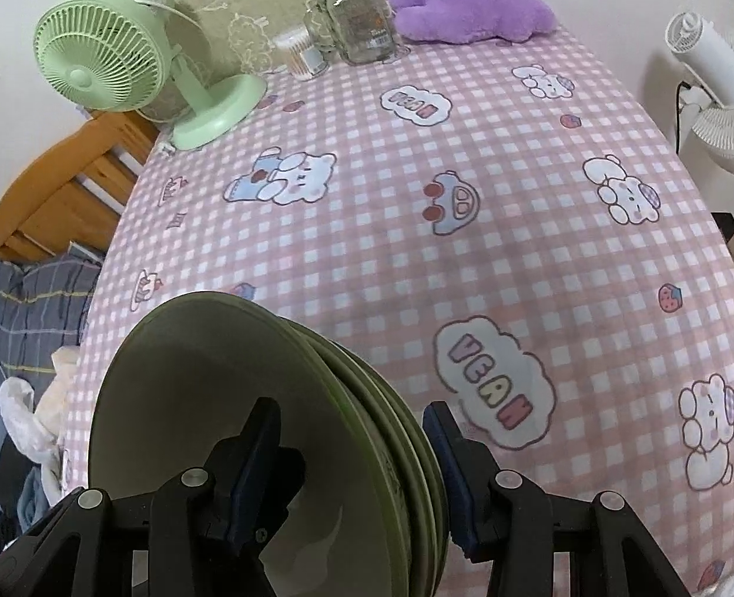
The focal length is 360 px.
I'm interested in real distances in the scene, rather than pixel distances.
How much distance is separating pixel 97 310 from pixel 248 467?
0.43 meters

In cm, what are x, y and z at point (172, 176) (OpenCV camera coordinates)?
(-27.5, -17.8, 44.3)

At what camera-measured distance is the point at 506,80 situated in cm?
33.9

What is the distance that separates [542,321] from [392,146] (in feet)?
0.71

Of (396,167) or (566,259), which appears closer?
(566,259)

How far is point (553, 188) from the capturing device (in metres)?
0.26

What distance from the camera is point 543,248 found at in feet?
0.80

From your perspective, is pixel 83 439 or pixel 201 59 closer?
pixel 83 439

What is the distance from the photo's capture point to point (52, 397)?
0.63 metres

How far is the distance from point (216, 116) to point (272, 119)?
101 millimetres

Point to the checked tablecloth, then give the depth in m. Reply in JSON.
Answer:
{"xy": [471, 161], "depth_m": 0.299}

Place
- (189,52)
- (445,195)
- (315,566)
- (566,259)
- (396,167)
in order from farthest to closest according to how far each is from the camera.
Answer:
(189,52), (396,167), (445,195), (566,259), (315,566)

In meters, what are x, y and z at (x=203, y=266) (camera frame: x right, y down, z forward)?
(-0.163, -0.033, 0.337)

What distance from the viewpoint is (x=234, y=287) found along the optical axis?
12.25 inches

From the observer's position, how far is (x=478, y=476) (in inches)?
3.03

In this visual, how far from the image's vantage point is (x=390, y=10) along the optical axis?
393 mm

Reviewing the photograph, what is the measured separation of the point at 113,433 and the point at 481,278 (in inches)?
9.32

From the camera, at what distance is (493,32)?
1.228 feet
